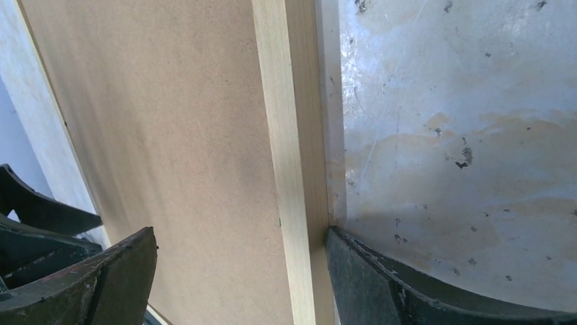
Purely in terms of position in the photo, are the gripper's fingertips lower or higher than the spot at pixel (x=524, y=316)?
higher
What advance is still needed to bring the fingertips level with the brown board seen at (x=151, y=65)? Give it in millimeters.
110
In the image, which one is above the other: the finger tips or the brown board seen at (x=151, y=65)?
the brown board seen at (x=151, y=65)
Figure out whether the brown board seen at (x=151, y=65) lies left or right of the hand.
left
